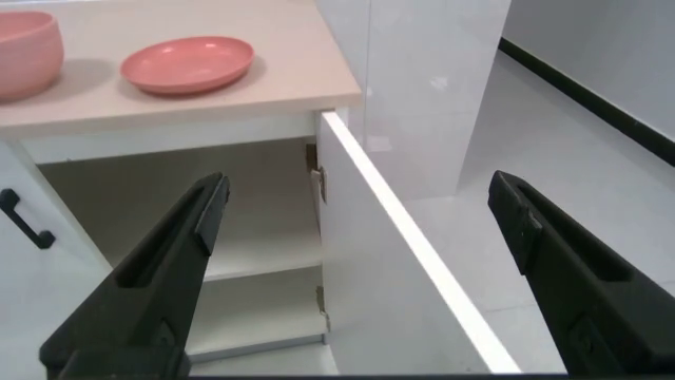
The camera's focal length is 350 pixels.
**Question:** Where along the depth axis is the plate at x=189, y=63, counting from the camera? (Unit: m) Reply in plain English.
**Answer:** The plate at x=189, y=63 sits 0.493 m from the camera.

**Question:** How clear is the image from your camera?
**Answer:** The scene is evenly lit and easy to make out, though the picture is a little soft.

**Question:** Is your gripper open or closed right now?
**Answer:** It's open.

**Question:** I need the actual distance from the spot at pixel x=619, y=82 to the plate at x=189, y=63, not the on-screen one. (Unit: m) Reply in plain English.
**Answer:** The actual distance between the spot at pixel x=619, y=82 and the plate at x=189, y=63 is close to 1.856 m.

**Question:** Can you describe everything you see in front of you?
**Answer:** I see a white cabinet with its doors open, showing empty-looking shelves inside. On its pale countertop are a pink plate and, at the left edge, part of a pink bowl or pot. To the right is a light, shiny floor with a dark strip along the base of the wall.

